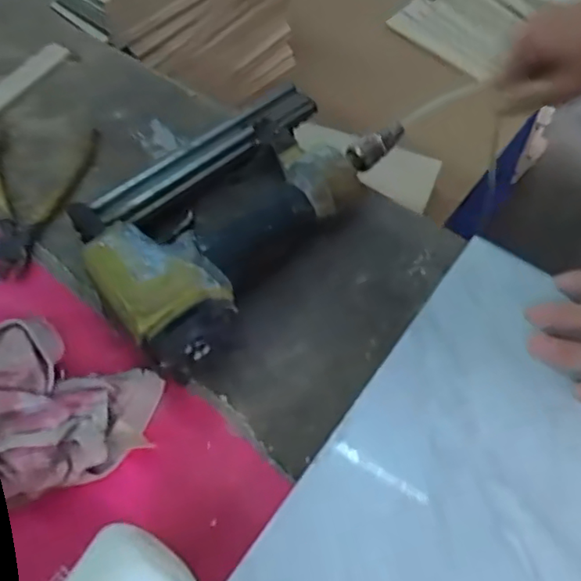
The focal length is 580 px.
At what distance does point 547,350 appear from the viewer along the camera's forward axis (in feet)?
1.20

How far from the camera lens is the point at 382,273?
1.377 feet

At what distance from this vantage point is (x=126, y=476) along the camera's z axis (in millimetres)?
363

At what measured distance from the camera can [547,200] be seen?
1.28 metres

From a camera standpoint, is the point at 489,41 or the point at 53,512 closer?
the point at 53,512

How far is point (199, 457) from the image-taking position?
36.8 centimetres

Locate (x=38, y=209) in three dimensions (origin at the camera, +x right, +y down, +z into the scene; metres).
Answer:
(-0.194, -0.062, 0.453)

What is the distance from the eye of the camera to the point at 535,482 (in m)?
0.34

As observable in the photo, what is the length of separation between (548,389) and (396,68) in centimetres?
81.6

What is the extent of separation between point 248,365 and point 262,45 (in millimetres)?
625

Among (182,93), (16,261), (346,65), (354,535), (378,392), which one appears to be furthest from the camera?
(346,65)

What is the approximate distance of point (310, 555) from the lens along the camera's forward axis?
32.6 cm

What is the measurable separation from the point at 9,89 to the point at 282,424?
0.39 m

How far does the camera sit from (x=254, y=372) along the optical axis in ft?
1.29

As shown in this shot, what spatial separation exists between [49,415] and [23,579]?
91 mm

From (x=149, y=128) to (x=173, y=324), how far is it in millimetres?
233

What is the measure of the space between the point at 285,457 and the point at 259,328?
0.09 m

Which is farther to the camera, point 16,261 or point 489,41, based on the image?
point 489,41

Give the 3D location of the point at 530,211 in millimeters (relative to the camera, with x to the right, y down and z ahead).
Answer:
(537, -176, 1275)

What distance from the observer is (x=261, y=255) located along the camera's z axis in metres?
0.41

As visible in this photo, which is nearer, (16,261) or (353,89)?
(16,261)

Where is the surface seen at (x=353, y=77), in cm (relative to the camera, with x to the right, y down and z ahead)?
(11.2, -37.5, 100.9)

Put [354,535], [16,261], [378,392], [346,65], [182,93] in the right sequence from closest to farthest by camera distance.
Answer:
[354,535]
[378,392]
[16,261]
[182,93]
[346,65]
